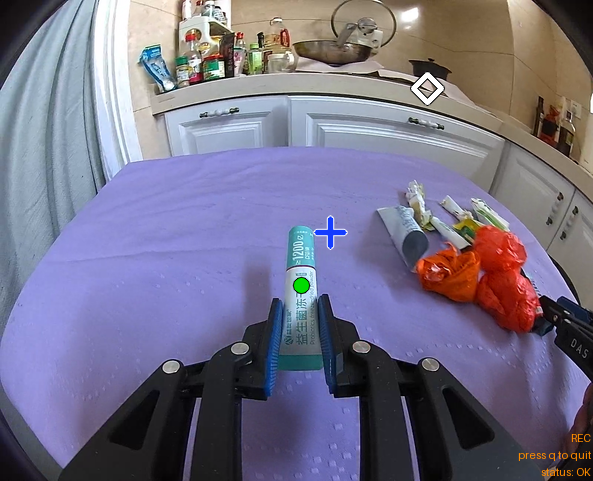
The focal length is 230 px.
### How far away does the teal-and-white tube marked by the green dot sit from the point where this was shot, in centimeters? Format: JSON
{"answer_cm": 12.0}

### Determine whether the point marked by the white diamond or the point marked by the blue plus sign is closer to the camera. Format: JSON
{"answer": "point marked by the blue plus sign"}

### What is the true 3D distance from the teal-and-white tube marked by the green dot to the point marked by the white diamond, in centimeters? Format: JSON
{"answer_cm": 78.7}

